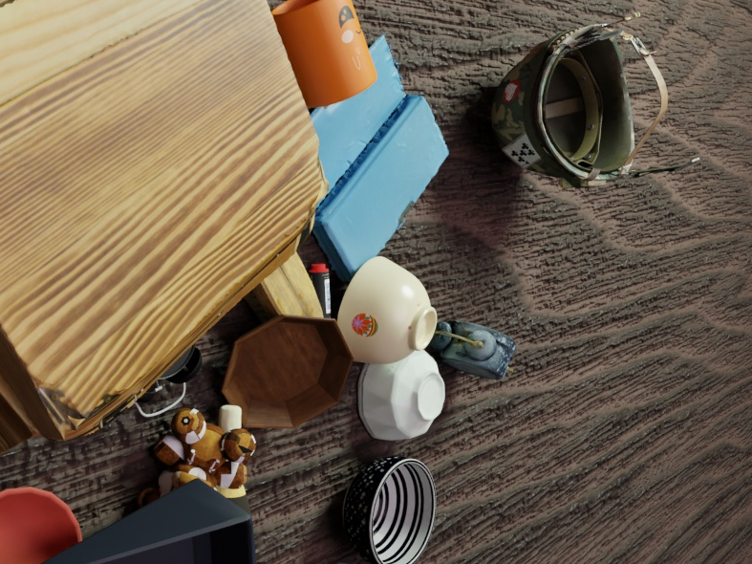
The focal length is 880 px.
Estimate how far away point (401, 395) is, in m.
0.963
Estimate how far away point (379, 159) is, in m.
0.932
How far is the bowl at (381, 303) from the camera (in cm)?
93.1
